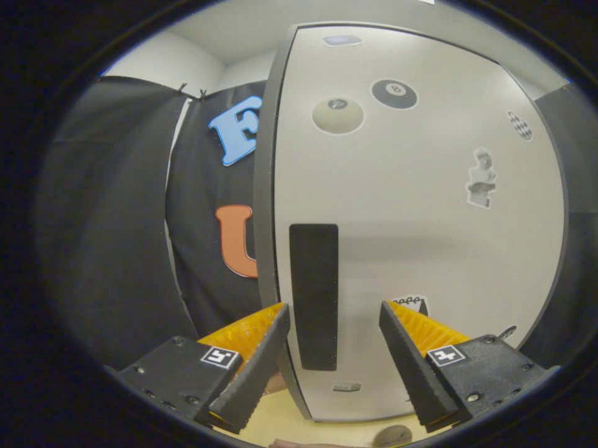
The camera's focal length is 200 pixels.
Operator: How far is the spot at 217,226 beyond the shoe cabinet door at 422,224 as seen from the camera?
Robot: approximately 25.1 inches
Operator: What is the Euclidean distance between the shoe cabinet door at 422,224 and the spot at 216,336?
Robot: approximately 7.4 inches
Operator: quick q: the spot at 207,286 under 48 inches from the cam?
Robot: yes
